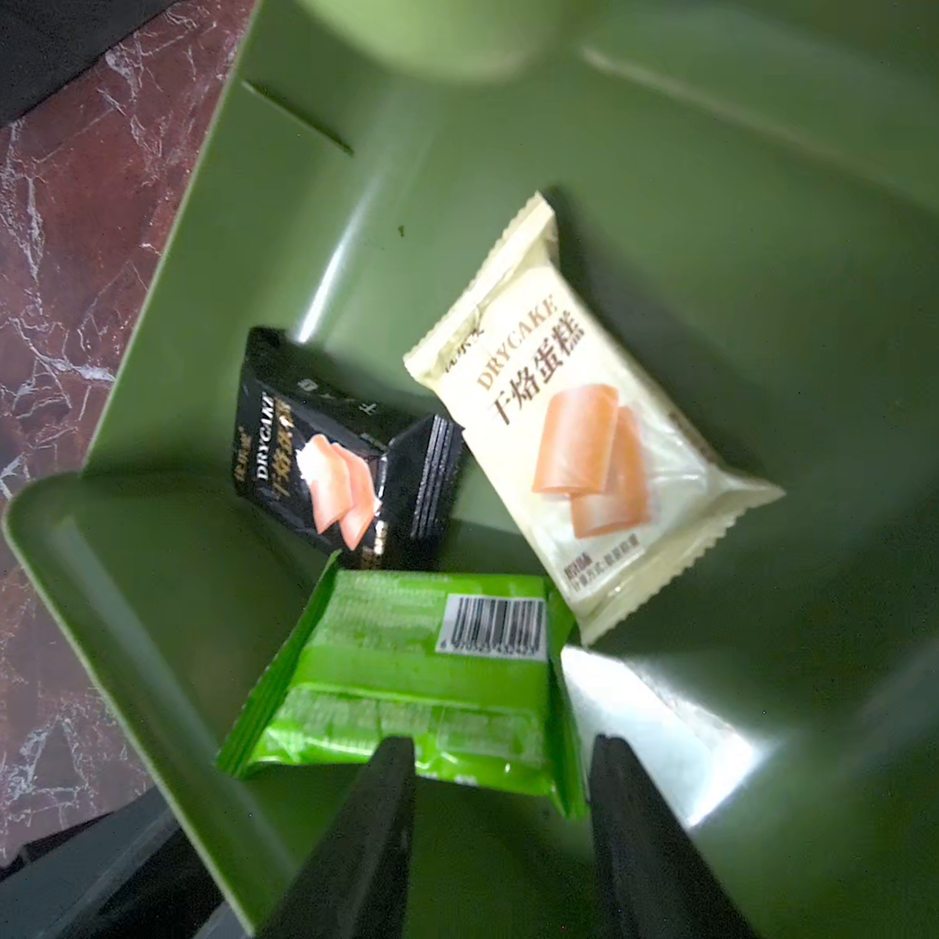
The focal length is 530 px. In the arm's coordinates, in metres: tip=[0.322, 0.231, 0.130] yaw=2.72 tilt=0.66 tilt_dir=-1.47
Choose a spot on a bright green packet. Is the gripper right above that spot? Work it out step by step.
Bright green packet: at (411, 674)
Spot straight below the gripper: (521, 740)
Offset right in the image ≈ -0.028 m
Offset up in the image ≈ 0.008 m
Image right, in the arm's axes = (cos(yaw), sin(yaw)) = (cos(2.72), sin(2.72)) = (-0.912, 0.409)
Image up, in the arm's axes = (-sin(yaw), cos(yaw)) = (-0.409, -0.912)
Move = offset right * image right + offset up * image up = -0.028 * (-0.912, 0.409) + 0.008 * (-0.409, -0.912) = (0.022, -0.019) m
Goal = tip + move = (0.322, 0.231) + (0.022, -0.019) = (0.344, 0.212) m
Distance to move = sqrt(0.022^2 + (-0.019)^2) = 0.029 m
Lined up (within 0.02 m)? 0.029 >= 0.02, so no
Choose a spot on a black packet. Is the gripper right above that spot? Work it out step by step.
Black packet: at (329, 455)
Spot straight below the gripper: (521, 740)
Offset right in the image ≈ -0.062 m
Offset up in the image ≈ 0.057 m
Image right, in the arm's axes = (cos(yaw), sin(yaw)) = (cos(2.72), sin(2.72)) = (-0.912, 0.409)
Image up, in the arm's axes = (-sin(yaw), cos(yaw)) = (-0.409, -0.912)
Move = offset right * image right + offset up * image up = -0.062 * (-0.912, 0.409) + 0.057 * (-0.409, -0.912) = (0.033, -0.077) m
Goal = tip + move = (0.322, 0.231) + (0.033, -0.077) = (0.355, 0.154) m
Distance to move = sqrt(0.033^2 + (-0.077)^2) = 0.084 m
Lined up (within 0.02 m)? 0.084 >= 0.02, so no
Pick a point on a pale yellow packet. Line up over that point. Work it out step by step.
Pale yellow packet: at (580, 440)
Spot straight below the gripper: (521, 740)
Offset right in the image ≈ 0.008 m
Offset up in the image ≈ 0.058 m
Image right, in the arm's axes = (cos(yaw), sin(yaw)) = (cos(2.72), sin(2.72)) = (-0.912, 0.409)
Image up, in the arm's axes = (-sin(yaw), cos(yaw)) = (-0.409, -0.912)
Move = offset right * image right + offset up * image up = 0.008 * (-0.912, 0.409) + 0.058 * (-0.409, -0.912) = (-0.031, -0.050) m
Goal = tip + move = (0.322, 0.231) + (-0.031, -0.050) = (0.291, 0.181) m
Distance to move = sqrt((-0.031)^2 + (-0.050)^2) = 0.059 m
Already lined up (within 0.02 m)? 0.059 >= 0.02, so no
